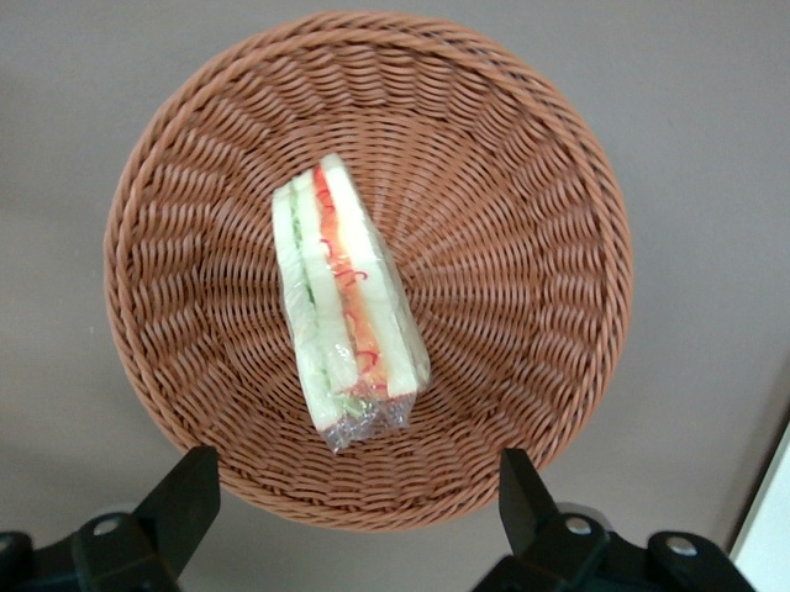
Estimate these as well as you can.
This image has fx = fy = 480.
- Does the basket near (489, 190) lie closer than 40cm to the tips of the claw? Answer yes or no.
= yes
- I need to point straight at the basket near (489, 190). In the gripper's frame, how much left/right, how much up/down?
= right 6.9cm, up 9.8cm
